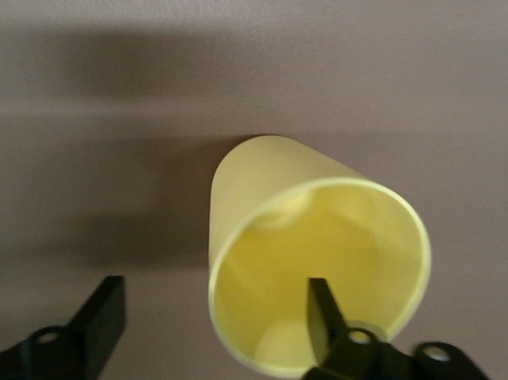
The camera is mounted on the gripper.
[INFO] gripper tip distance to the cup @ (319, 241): 5.6 cm
